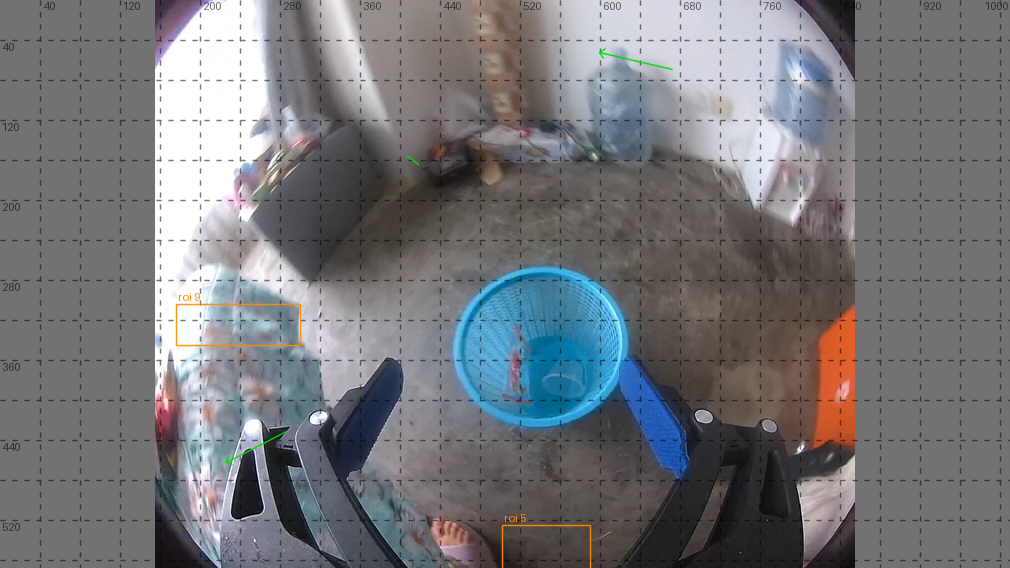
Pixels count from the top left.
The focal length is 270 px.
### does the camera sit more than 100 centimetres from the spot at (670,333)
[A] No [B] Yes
[A]

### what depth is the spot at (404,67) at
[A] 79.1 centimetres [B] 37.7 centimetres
[A]

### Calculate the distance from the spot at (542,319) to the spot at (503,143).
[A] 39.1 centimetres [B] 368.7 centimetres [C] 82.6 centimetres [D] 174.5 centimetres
[C]

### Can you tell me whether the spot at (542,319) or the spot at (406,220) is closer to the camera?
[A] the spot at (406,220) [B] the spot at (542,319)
[B]

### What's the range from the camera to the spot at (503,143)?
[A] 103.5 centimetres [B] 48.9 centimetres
[A]

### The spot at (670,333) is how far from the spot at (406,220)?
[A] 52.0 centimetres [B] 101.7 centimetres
[B]

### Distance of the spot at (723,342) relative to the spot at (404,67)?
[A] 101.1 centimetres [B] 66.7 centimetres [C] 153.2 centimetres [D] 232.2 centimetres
[C]

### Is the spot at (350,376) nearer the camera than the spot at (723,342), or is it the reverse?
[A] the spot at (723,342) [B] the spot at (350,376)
[A]

